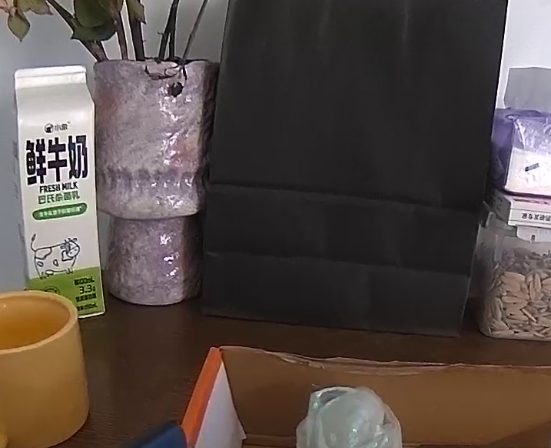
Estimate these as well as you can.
How distant is the spot at (228, 418) from the spot at (393, 26)? In mm, please. Roughly is fine. Reply in plain English.
Roughly 357mm.
What's the z-distance of the spot at (381, 386) from the camera? In mm, please. Roughly is fine. Reply in plain English.
I'd estimate 341mm.
The spot at (16, 26) from the spot at (366, 20), distance? In mm, please. Roughly is fine. Reply in plain English.
314mm
How far is the spot at (16, 26) from where the picture was taken? In mm, please. Roughly is fine. Reply in plain English.
About 458mm from the camera.
From the camera, how far is the spot at (366, 20)? In mm, please. Roughly is fine. Reply in plain English.
The depth is 491mm.
I'm wondering how far the spot at (232, 225) is from the spot at (381, 386). In mm, please. Roughly is fine. Reply in plain English.
Roughly 247mm.
